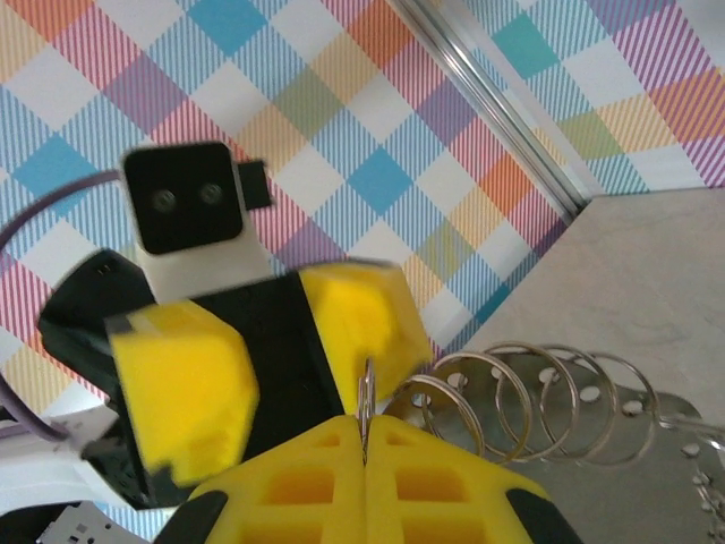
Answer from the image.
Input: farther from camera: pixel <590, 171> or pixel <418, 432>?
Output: Pixel <590, 171>
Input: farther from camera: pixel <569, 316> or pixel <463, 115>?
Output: Pixel <463, 115>
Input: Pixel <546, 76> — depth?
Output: Roughly 67.4 cm
